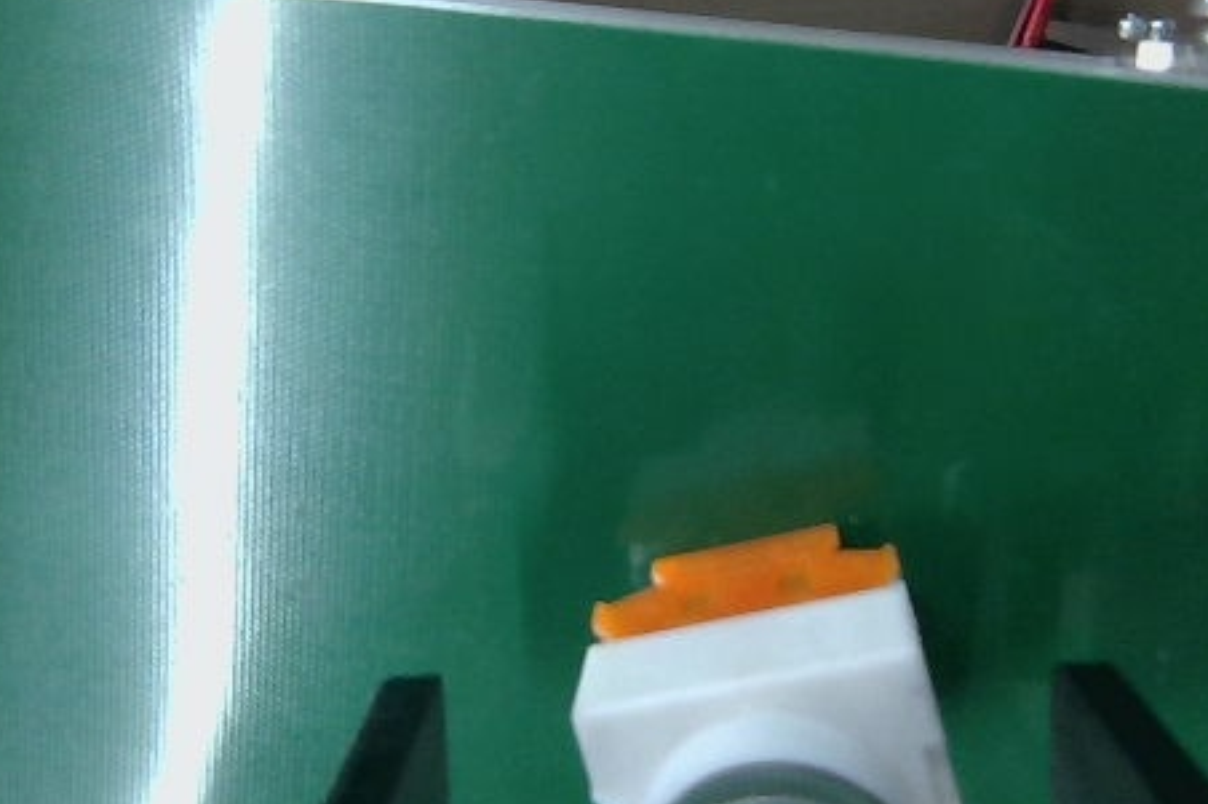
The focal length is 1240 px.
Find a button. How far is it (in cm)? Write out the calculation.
Position in the image: (768, 741)
Opposite edges: (587, 774), (936, 705)
Span in pixels = √((936 - 587)² + (774 - 705)²) = 356 px
Actual span ≈ 4.1 cm
Depth = focal length × actual span / span in pixels = 1240 × 4.1 / 356 = 14.3 cm
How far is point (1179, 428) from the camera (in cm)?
15.4
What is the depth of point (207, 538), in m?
0.169
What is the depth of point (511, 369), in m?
0.161
